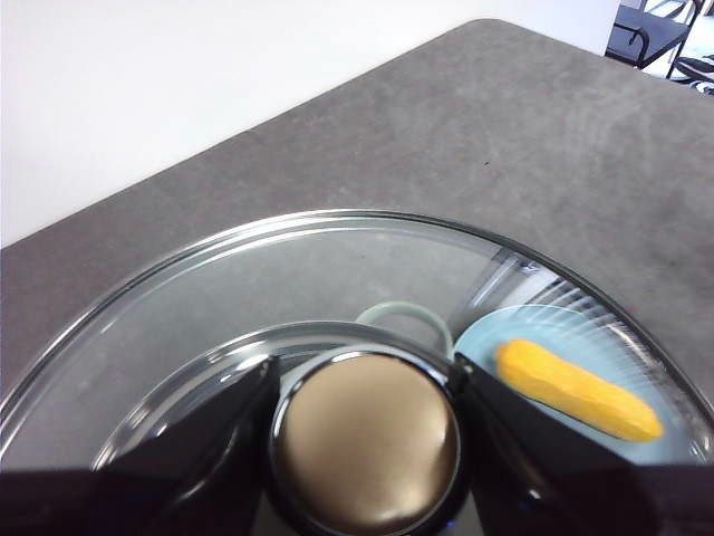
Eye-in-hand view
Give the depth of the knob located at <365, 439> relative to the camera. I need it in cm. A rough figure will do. 10 centimetres.
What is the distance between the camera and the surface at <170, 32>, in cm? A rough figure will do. 58 centimetres.
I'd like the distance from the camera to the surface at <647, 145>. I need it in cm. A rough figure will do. 68 centimetres.
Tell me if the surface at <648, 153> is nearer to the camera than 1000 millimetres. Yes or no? Yes.
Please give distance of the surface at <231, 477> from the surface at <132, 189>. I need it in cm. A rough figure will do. 62 centimetres.
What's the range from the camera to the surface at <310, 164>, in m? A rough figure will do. 0.67 metres.
